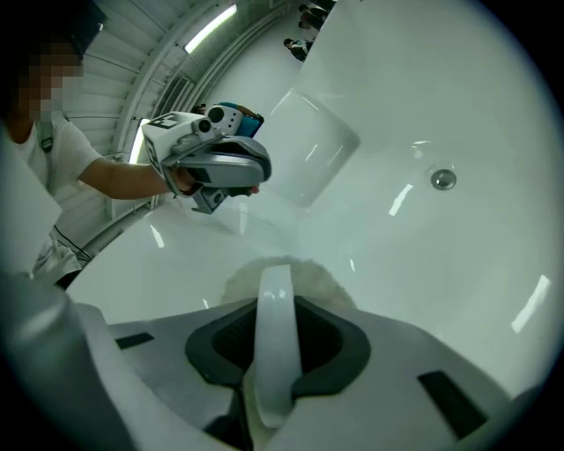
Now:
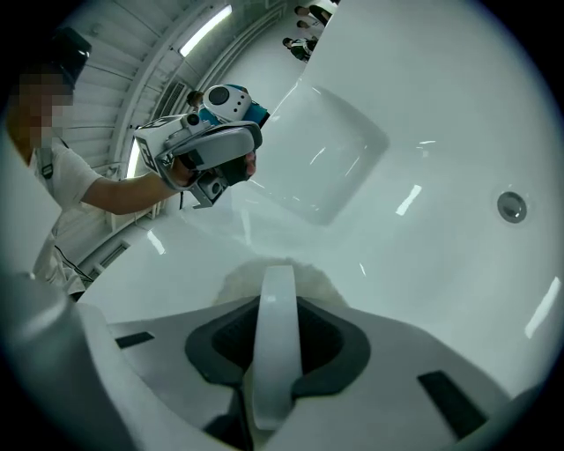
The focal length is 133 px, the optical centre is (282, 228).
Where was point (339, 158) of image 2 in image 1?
[321, 155]
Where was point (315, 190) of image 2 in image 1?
[300, 179]
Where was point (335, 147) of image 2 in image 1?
[318, 146]
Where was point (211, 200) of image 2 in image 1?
moved
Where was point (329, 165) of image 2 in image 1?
[312, 159]
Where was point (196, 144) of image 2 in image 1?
moved
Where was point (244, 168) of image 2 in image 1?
moved
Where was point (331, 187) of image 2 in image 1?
[313, 177]
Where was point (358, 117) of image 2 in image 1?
[337, 122]
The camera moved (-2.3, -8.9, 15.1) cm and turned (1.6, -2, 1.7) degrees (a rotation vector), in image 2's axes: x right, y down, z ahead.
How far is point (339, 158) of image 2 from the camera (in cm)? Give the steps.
Match in image 1: (321, 155)
Lens distortion: too large to triangulate
Depth ≈ 50.3 cm
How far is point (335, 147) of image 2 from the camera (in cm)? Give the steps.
Match in image 1: (318, 146)
Lens distortion: too large to triangulate
Depth ≈ 49.8 cm
